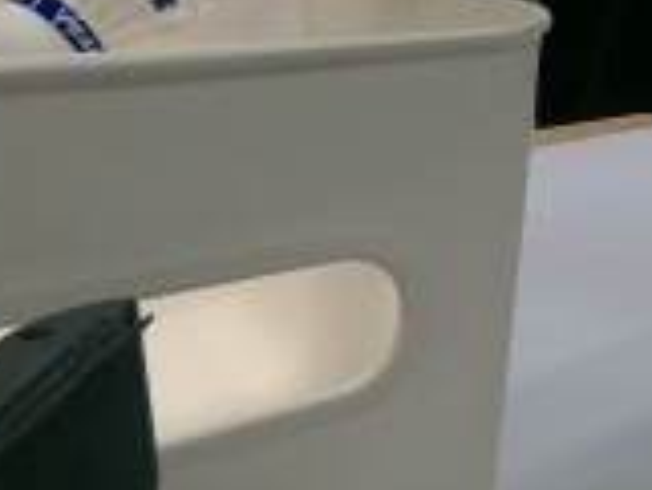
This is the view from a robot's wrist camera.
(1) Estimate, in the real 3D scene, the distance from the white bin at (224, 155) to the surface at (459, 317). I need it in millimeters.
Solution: That's roughly 61mm.
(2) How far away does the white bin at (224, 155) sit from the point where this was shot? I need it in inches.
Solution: The depth is 5.3in.
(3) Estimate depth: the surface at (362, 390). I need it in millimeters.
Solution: About 163mm.
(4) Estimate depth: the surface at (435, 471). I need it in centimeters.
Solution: 18.5cm.
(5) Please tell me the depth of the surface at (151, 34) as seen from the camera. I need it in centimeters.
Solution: About 22.9cm.
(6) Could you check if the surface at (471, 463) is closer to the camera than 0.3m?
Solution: yes
